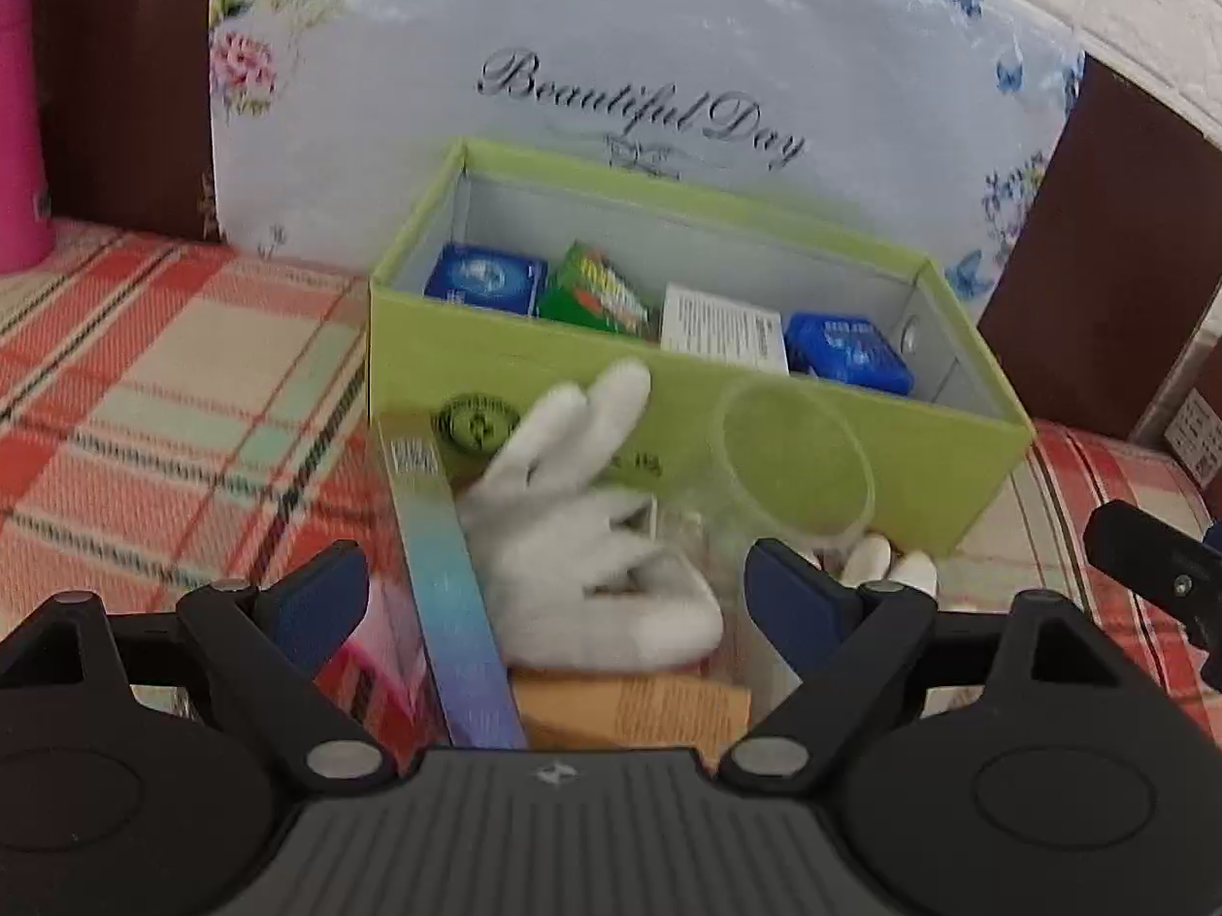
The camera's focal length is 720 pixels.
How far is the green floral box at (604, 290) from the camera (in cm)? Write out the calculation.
Physical size ≈ 4.9 cm
Endpoints: (548, 278), (644, 299)
Size in the image = sqrt((644 - 548)^2 + (299 - 278)^2) = 98 px
Depth = focal length * physical size / size in the image = 720 * 4.9 / 98 = 36.0 cm
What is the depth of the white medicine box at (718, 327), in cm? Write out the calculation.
Physical size ≈ 6.4 cm
Endpoints: (661, 315), (783, 342)
Size in the image = sqrt((783 - 661)^2 + (342 - 315)^2) = 125 px
Depth = focal length * physical size / size in the image = 720 * 6.4 / 125 = 36.9 cm
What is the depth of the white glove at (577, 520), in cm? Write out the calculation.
Physical size ≈ 9.7 cm
Endpoints: (539, 398), (625, 675)
Size in the image = sqrt((625 - 539)^2 + (675 - 398)^2) = 290 px
Depth = focal length * physical size / size in the image = 720 * 9.7 / 290 = 24.1 cm
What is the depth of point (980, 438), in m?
0.26
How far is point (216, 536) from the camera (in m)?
0.25
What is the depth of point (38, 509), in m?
0.24
